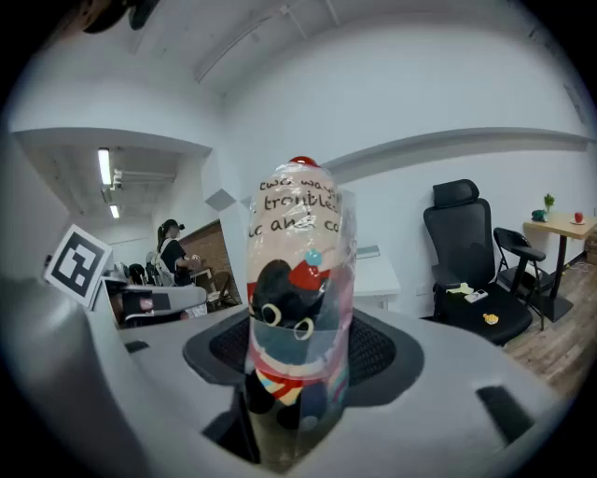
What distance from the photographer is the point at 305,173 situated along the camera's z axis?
0.090 meters

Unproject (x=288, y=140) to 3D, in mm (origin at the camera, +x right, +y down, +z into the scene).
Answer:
(-85, -790, 1042)

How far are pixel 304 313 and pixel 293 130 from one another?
1306 mm

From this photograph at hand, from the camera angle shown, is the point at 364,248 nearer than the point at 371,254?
No

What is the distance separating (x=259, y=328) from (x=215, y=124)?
212.5 cm

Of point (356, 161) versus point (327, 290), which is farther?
point (356, 161)

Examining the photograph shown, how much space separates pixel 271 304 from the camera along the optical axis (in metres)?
0.072

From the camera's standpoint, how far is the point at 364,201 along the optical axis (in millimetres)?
998

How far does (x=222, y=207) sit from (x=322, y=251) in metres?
1.744

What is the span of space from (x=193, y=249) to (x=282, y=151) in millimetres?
2754

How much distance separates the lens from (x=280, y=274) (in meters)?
0.074

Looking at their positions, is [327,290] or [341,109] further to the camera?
[341,109]

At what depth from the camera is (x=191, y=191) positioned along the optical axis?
6.824 ft

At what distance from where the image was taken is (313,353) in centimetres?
6.6

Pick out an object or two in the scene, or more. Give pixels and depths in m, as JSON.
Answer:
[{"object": "umbrella", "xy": [299, 300], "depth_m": 0.071}]

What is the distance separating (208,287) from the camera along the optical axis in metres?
2.237

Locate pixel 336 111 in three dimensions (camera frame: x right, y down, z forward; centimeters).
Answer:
(27.7, -91.5, 82.3)

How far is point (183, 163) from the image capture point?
7.243 feet
